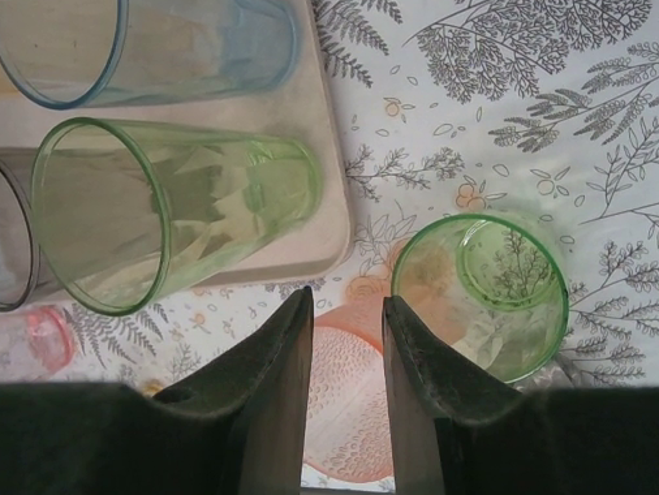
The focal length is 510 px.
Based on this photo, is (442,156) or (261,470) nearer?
(261,470)

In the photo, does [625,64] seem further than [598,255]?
No

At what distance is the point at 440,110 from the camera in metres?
0.275

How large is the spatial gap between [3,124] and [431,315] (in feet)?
1.421

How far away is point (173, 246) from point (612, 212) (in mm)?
204

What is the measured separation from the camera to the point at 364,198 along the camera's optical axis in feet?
1.015

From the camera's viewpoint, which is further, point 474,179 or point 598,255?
point 474,179

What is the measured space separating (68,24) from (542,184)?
240mm

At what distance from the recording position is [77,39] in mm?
237

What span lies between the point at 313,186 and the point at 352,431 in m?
0.141

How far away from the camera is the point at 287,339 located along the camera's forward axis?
0.105 m

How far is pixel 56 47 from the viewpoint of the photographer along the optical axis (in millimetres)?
230

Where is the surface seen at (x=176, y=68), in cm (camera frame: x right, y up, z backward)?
(-6.7, 7.9, -22.6)

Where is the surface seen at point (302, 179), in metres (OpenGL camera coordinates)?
(-0.015, 0.039, -0.296)

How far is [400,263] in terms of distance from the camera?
222 millimetres

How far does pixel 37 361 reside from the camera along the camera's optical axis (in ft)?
1.602

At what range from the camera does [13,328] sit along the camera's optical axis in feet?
1.528

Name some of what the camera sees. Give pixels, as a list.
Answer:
- short green glass [481,300]
- short pink glass [350,410]
